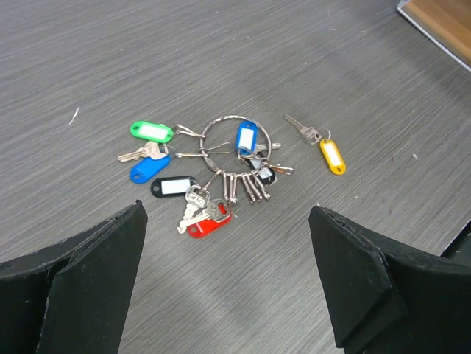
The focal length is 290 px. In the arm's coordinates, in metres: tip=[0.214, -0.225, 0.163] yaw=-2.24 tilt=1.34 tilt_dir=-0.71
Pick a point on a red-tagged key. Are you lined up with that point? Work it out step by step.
Red-tagged key: at (202, 228)
Going straight down, the gripper lands at: (210, 264)
Gap right in the image ≈ -0.010 m
Gap up in the image ≈ 0.033 m
Image right, in the arm's axes = (cos(yaw), sin(yaw)) = (cos(-2.24), sin(-2.24)) = (-0.620, -0.784)
Image up, in the arm's axes = (-sin(yaw), cos(yaw)) = (0.784, -0.620)
Move = gap right · image right + gap up · image up = -0.010 · (-0.620, -0.784) + 0.033 · (0.784, -0.620) = (0.032, -0.013) m
Goal = tip + move = (0.214, -0.225) + (0.032, -0.013) = (0.246, -0.238) m
Length of the move = √(0.032² + (-0.013)²) = 0.035 m
Lined up (within 0.02 m)? 0.035 ≥ 0.02, so no
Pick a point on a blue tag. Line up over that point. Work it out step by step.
Blue tag: at (148, 167)
Going straight down, the gripper lands at: (210, 264)
Gap right in the image ≈ -0.070 m
Gap up in the image ≈ 0.098 m
Image right, in the arm's axes = (cos(yaw), sin(yaw)) = (cos(-2.24), sin(-2.24)) = (-0.620, -0.784)
Image up, in the arm's axes = (-sin(yaw), cos(yaw)) = (0.784, -0.620)
Move = gap right · image right + gap up · image up = -0.070 · (-0.620, -0.784) + 0.098 · (0.784, -0.620) = (0.120, -0.006) m
Goal = tip + move = (0.214, -0.225) + (0.120, -0.006) = (0.334, -0.231) m
Length of the move = √(0.120² + (-0.006)²) = 0.120 m
Lined up to begin with (within 0.02 m)? 0.120 ≥ 0.02, so no
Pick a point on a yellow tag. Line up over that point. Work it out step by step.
Yellow tag: at (329, 149)
Going straight down, the gripper lands at: (210, 264)
Gap right in the image ≈ 0.139 m
Gap up in the image ≈ 0.134 m
Image right, in the arm's axes = (cos(yaw), sin(yaw)) = (cos(-2.24), sin(-2.24)) = (-0.620, -0.784)
Image up, in the arm's axes = (-sin(yaw), cos(yaw)) = (0.784, -0.620)
Move = gap right · image right + gap up · image up = 0.139 · (-0.620, -0.784) + 0.134 · (0.784, -0.620) = (0.019, -0.192) m
Goal = tip + move = (0.214, -0.225) + (0.019, -0.192) = (0.233, -0.417) m
Length of the move = √(0.019² + (-0.192)²) = 0.193 m
Lined up to begin with (within 0.02 m)? 0.193 ≥ 0.02, so no
